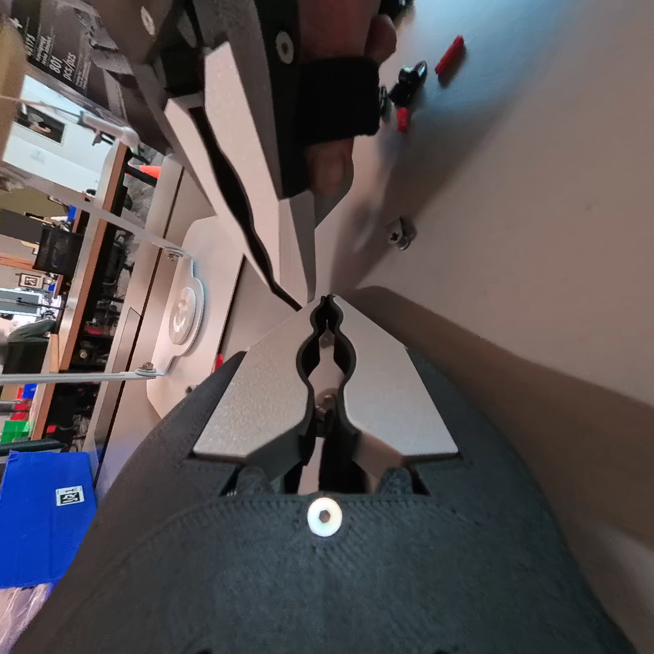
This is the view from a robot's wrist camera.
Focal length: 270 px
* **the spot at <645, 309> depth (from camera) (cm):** 7.7
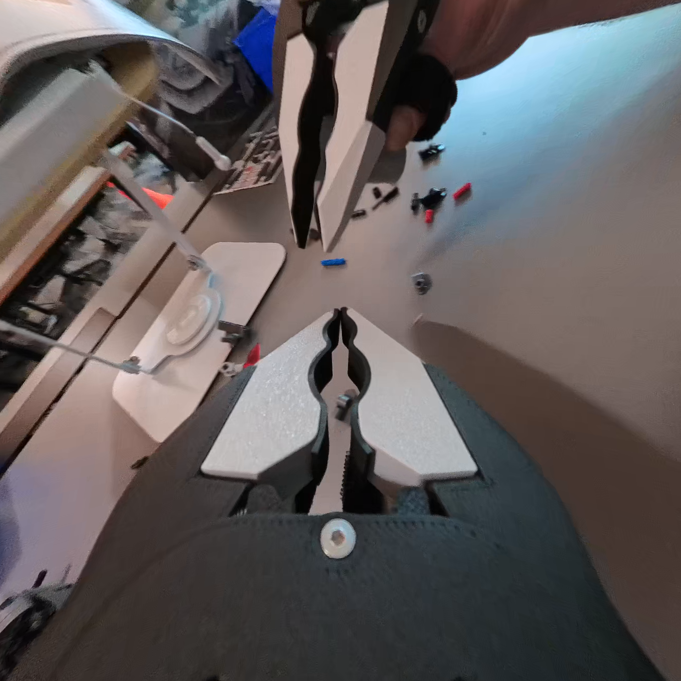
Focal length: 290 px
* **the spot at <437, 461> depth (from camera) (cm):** 6.6
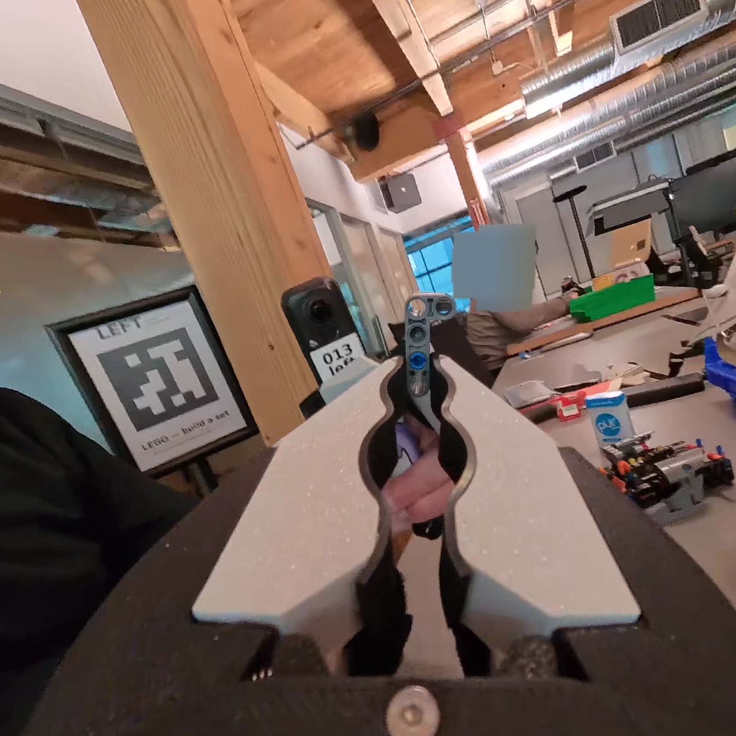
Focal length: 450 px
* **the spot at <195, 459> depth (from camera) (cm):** 89.9
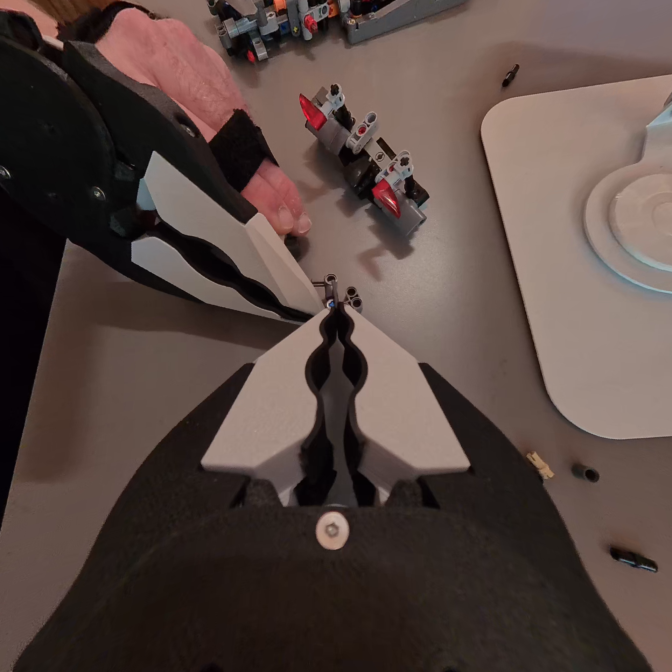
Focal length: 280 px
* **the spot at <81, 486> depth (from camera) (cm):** 16.1
